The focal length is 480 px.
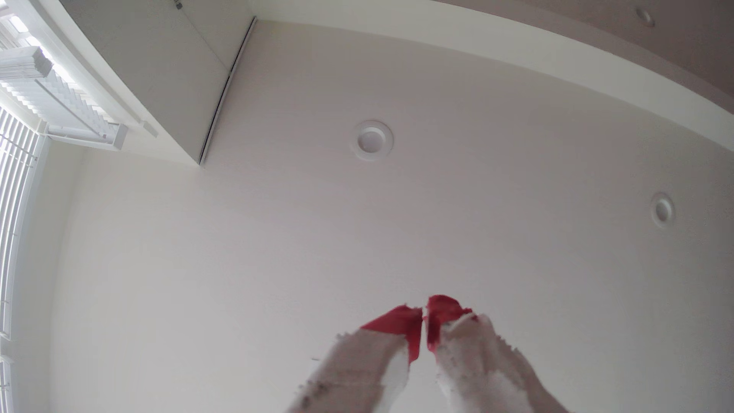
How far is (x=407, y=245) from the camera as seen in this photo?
2.554 feet

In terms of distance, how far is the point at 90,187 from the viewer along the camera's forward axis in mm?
803

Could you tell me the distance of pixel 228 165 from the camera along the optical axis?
2.617 ft

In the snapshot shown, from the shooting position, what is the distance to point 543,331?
0.756 m

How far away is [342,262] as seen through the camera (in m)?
0.775

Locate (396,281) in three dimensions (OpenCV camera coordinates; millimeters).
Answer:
(18, 108, 771)

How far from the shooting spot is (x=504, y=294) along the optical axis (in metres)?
0.767

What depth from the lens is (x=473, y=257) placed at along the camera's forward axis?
77.5 centimetres

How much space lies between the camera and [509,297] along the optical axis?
2.512 feet

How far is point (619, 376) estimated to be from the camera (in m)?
0.742
